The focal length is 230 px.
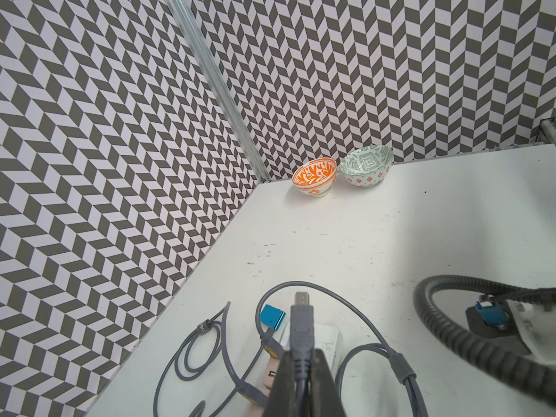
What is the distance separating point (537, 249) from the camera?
0.921ft

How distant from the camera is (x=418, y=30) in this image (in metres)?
0.446

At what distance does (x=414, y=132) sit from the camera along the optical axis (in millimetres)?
550

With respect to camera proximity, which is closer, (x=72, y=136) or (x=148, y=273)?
(x=72, y=136)

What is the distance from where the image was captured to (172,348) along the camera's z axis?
0.416 meters

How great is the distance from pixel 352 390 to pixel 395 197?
0.338m

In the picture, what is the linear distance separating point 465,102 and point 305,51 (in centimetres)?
35.2

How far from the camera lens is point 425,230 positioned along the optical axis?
1.234 ft

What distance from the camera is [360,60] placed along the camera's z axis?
0.514 m

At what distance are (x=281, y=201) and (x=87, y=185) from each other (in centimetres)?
39.7

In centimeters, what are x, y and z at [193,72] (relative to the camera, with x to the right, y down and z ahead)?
(-20.8, -31.7, 62.3)

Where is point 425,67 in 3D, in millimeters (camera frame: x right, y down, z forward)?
(300, -265, 474)

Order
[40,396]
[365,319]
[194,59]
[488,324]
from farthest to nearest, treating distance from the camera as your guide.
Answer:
1. [194,59]
2. [40,396]
3. [365,319]
4. [488,324]

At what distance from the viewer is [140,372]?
40.4cm

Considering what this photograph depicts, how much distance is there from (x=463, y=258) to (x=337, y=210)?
0.243 meters

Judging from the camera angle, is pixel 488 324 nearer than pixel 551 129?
Yes

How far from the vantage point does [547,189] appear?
1.102 ft
